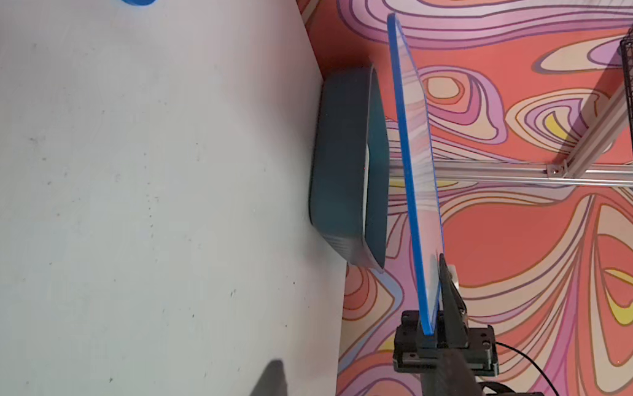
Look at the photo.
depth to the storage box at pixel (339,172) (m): 0.513
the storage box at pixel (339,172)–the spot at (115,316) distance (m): 0.338
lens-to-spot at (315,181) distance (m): 0.524
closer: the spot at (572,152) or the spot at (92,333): spot at (92,333)
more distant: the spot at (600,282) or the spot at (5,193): spot at (600,282)
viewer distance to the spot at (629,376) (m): 0.688
